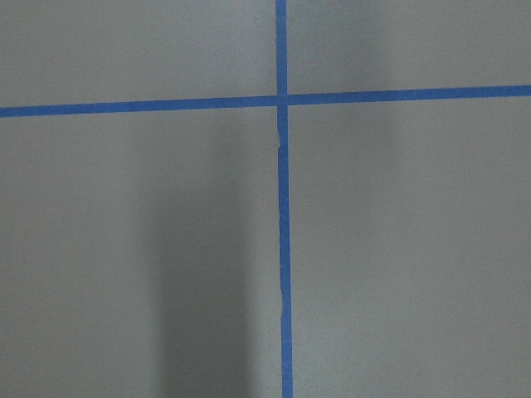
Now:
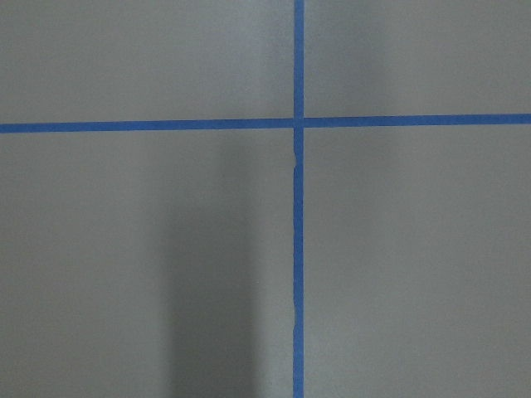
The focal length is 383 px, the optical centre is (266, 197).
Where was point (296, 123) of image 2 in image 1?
[280, 101]
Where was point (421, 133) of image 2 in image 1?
[413, 108]
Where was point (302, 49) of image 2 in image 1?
[284, 21]
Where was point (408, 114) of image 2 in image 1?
[398, 89]
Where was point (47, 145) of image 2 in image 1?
[19, 130]
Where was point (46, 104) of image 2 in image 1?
[16, 86]
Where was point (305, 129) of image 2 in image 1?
[289, 107]
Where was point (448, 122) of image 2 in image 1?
[441, 96]
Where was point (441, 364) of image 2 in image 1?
[435, 350]
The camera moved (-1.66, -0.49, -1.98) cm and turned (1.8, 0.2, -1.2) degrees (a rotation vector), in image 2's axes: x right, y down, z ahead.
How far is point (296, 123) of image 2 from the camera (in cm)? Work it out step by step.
In image 1: (280, 101)
Lens distortion: small
Corrected for the turn = (280, 101) rotated by (-1.8, -0.2, 1.2) degrees = (280, 114)
Parallax in x = 280 - 296 = -16 px
Pixels from centre = 280 - 266 = 14 px
Depth = (focal length * move right - pixels from centre * move ahead) / parallax = (383 * (-1.66) - 14 * (-1.98)) / (-16) = (-635.78 - (-27.72)) / (-16) = -608.06 / (-16) = 38.0 cm
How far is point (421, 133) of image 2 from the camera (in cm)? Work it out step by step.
In image 1: (413, 108)
Lens distortion: small
Corrected for the turn = (413, 108) rotated by (-1.8, -0.2, 1.2) degrees = (412, 124)
Parallax in x = 412 - 421 = -9 px, too small to triangulate
Estimated depth: about 37.8 cm
